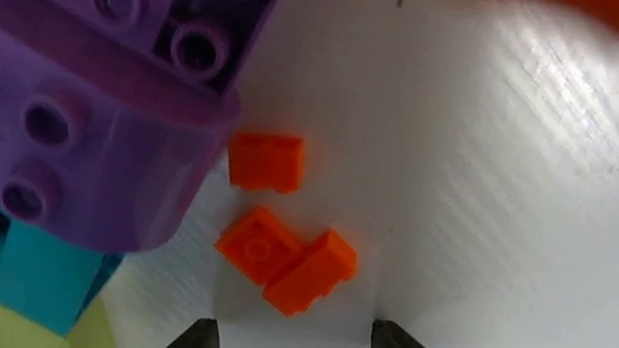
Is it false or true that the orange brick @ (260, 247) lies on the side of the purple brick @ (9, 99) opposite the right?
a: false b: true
a
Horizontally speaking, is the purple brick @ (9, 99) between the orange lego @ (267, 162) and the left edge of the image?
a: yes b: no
a
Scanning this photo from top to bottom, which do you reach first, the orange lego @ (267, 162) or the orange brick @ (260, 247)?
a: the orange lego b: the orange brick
a
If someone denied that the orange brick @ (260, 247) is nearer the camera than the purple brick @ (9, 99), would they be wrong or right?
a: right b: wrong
a
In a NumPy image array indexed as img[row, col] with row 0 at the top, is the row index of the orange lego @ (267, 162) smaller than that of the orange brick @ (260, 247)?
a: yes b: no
a
